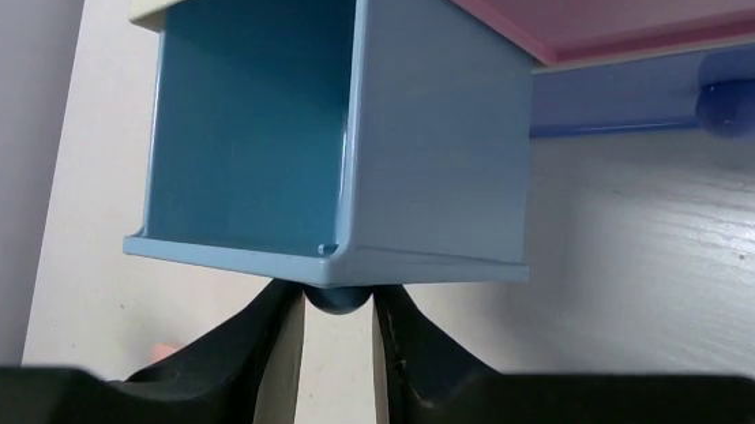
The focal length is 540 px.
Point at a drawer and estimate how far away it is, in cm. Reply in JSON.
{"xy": [340, 67], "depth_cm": 17.4}
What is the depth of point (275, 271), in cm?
9.7
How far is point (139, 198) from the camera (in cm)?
48.4
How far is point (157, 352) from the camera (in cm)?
41.4
